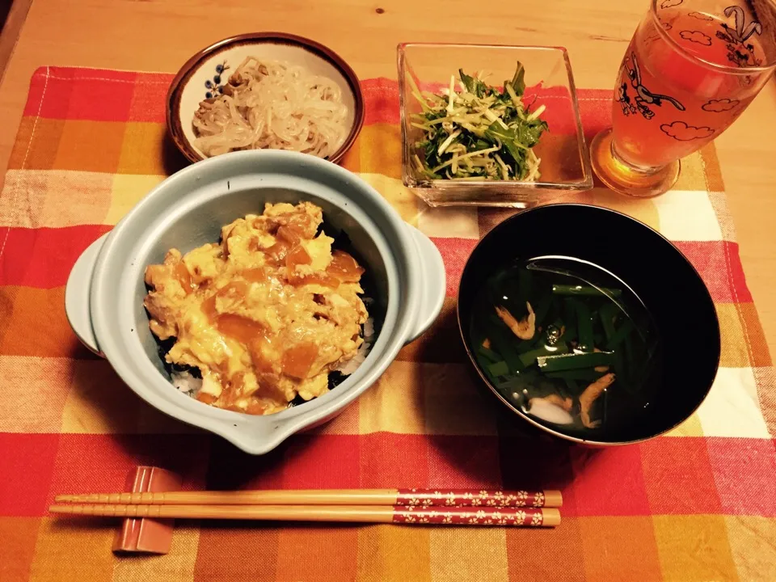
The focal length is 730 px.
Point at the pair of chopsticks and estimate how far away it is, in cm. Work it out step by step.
Position in the image: (328, 505)
Endpoints: (53, 505), (558, 509)
Size in pixels = sqrt((558 - 53)^2 + (509 - 505)^2) = 505 px
Physical size ≈ 21.9 cm
Distance from the camera = focal length * physical size / size in pixels = 730 * 21.9 / 505 = 31.7 cm
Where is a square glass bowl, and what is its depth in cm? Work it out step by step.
Position in the image: (537, 93)
Endpoints: (398, 70), (591, 170)
Size in pixels = sqrt((591 - 398)^2 + (170 - 70)^2) = 217 px
Physical size ≈ 12.2 cm
Distance from the camera = focal length * physical size / size in pixels = 730 * 12.2 / 217 = 41.0 cm
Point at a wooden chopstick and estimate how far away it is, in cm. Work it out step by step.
Position in the image: (340, 516)
Endpoints: (49, 508), (558, 516)
Size in pixels = sqrt((558 - 49)^2 + (516 - 508)^2) = 509 px
Physical size ≈ 22.1 cm
Distance from the camera = focal length * physical size / size in pixels = 730 * 22.1 / 509 = 31.7 cm
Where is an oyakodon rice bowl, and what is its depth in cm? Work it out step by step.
Position in the image: (201, 225)
Endpoints: (65, 302), (437, 254)
Size in pixels = sqrt((437 - 65)^2 + (302 - 254)^2) = 375 px
Physical size ≈ 16.0 cm
Distance from the camera = focal length * physical size / size in pixels = 730 * 16.0 / 375 = 31.1 cm
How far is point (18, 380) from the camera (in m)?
0.341
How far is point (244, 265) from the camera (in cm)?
32.6
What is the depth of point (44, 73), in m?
0.419
